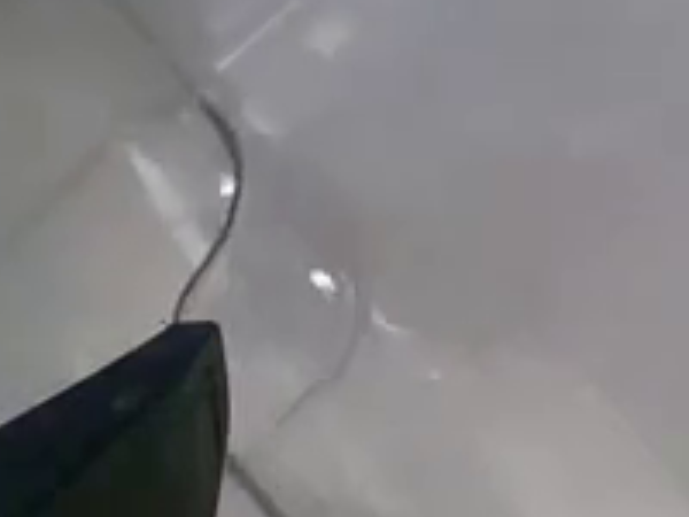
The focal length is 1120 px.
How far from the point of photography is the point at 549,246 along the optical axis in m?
0.37

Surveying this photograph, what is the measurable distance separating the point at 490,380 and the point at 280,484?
79 mm

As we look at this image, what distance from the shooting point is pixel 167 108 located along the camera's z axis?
462 millimetres

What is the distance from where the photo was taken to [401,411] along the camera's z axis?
37.2cm

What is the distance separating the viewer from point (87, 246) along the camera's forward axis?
17.82 inches

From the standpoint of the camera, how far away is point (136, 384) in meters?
0.09

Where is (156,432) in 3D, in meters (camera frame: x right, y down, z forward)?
(-0.014, 0.013, 0.089)

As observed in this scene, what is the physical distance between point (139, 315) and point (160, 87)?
0.324ft

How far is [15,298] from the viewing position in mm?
459

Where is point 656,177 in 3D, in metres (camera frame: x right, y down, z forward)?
(0.104, -0.027, 0.362)

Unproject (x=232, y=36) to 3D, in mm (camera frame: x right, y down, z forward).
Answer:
(-45, -92, 461)

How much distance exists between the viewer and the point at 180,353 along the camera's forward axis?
9.9cm

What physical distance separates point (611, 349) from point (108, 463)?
286 mm

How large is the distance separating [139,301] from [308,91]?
4.03 inches

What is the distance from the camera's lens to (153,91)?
46.8 centimetres

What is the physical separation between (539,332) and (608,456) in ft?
0.15

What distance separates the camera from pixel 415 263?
0.39 meters
